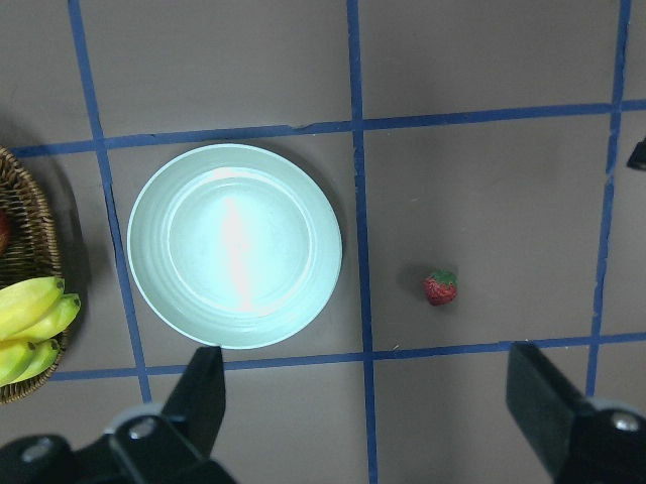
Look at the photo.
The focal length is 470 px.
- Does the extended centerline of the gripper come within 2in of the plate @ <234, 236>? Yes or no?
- no
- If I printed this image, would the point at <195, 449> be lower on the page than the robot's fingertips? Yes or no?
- yes
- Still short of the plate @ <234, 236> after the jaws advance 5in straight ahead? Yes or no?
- yes
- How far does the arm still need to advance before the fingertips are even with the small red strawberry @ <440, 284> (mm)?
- 286mm
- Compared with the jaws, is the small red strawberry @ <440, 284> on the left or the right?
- right
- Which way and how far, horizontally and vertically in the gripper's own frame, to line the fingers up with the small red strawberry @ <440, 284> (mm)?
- 86mm right; 63mm down
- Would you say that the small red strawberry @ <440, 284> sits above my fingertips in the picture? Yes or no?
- yes
